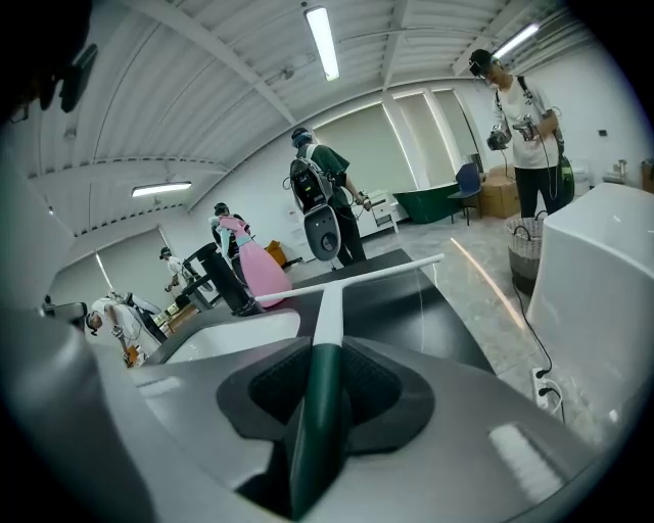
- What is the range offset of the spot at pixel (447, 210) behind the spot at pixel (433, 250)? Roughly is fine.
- 0.6 m farther.
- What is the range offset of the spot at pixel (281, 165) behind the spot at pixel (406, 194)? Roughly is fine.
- 0.6 m farther.
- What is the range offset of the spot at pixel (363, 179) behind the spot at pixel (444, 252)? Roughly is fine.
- 1.4 m farther.
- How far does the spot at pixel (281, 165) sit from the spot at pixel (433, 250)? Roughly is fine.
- Looks like 3.1 m.
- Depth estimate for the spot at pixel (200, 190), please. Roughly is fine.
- The depth is 3.0 m.
